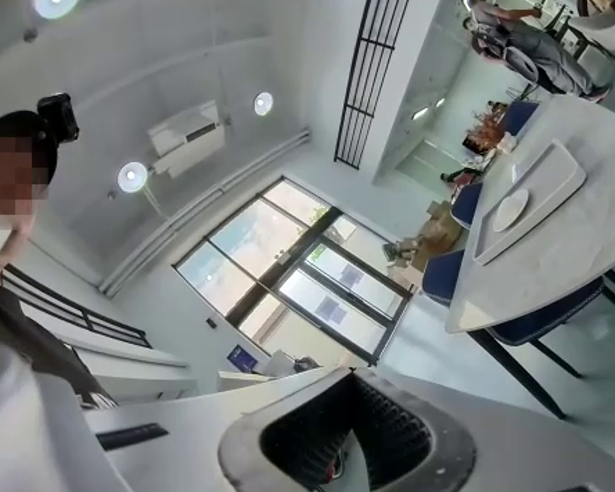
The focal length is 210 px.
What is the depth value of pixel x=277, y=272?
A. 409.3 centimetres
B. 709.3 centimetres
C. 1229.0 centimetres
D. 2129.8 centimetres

A. 409.3 centimetres

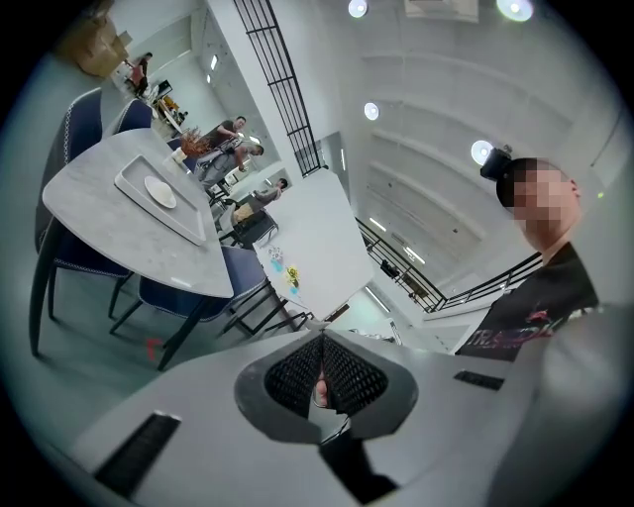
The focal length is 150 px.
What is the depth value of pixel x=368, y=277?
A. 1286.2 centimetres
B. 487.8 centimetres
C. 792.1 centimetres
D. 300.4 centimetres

D. 300.4 centimetres

